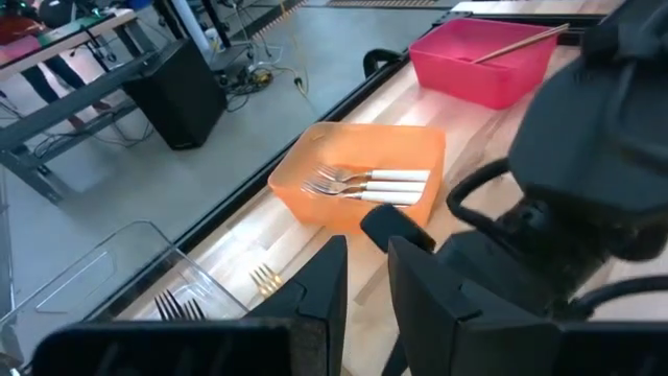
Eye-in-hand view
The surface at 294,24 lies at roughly 3.74 m from the camera.
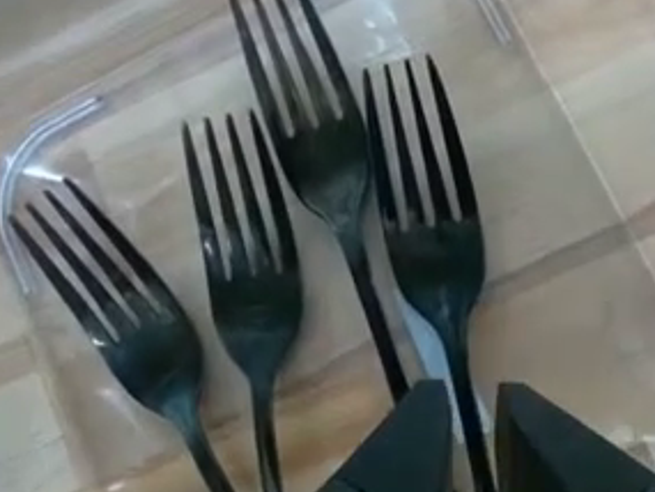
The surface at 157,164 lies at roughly 0.20 m from the camera.
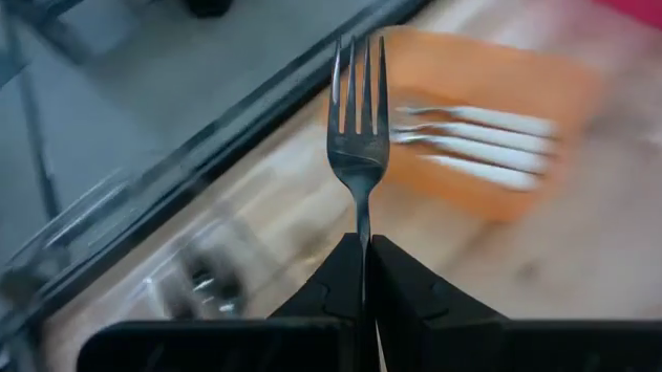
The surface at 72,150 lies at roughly 1.77 m from the camera.
